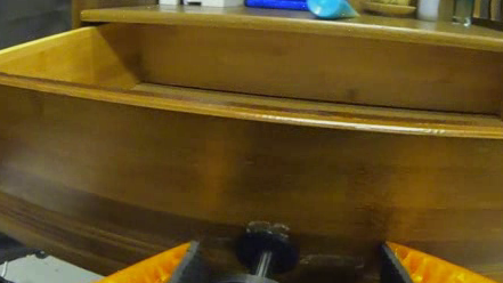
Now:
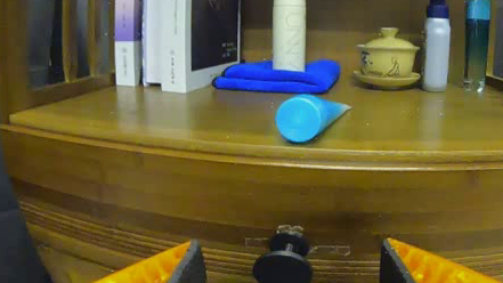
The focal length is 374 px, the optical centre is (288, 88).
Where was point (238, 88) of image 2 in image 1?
[266, 6]
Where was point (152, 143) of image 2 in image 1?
[215, 17]
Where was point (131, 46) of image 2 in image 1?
out of view
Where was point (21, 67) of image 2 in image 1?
out of view
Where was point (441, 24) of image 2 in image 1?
out of view
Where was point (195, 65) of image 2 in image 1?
out of view
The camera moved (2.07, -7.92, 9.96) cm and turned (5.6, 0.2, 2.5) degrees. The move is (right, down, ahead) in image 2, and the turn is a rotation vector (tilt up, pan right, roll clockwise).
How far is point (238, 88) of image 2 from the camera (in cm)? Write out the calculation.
In image 1: (266, 6)
Lens distortion: too large to triangulate
Depth by eye: about 43.0 cm
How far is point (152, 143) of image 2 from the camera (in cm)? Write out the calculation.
In image 1: (215, 17)
Lens distortion: too large to triangulate
Depth by eye: about 23.3 cm
